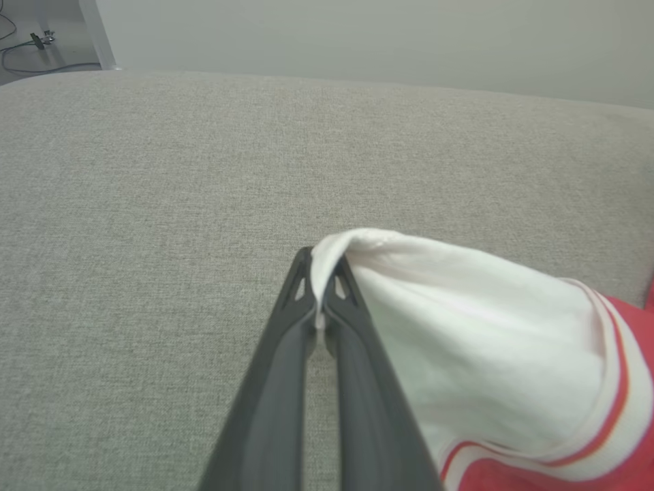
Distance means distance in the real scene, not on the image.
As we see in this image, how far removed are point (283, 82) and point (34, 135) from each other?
230 millimetres

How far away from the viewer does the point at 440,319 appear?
101 mm

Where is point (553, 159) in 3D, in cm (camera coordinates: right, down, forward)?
(19.4, -7.4, 28.8)

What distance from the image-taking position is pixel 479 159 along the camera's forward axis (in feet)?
0.903

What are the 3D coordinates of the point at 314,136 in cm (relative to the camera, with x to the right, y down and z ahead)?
(-1.0, -9.0, 27.1)

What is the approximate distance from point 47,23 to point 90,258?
5.449 feet

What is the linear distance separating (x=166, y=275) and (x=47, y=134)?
18.9 centimetres

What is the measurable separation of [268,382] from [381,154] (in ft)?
0.759

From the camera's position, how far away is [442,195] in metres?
0.242

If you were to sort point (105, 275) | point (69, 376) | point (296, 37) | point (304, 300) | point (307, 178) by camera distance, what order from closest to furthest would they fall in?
point (304, 300) < point (69, 376) < point (105, 275) < point (307, 178) < point (296, 37)

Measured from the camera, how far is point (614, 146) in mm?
321

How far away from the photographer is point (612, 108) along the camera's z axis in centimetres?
40.7

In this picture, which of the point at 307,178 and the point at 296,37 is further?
the point at 296,37

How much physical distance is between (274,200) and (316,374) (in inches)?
4.55

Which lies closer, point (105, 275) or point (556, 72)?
point (105, 275)

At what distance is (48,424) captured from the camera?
0.444 ft

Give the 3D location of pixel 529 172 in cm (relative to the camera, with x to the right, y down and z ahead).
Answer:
(16.2, -5.9, 27.1)

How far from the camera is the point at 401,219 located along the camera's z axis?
22.3 centimetres

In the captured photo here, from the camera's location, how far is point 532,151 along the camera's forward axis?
29.3cm

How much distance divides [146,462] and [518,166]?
31.2 centimetres

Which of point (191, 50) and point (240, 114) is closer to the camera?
point (240, 114)

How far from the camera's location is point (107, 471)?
0.130 meters

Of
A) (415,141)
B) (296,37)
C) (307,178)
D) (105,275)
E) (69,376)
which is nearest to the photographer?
(69,376)
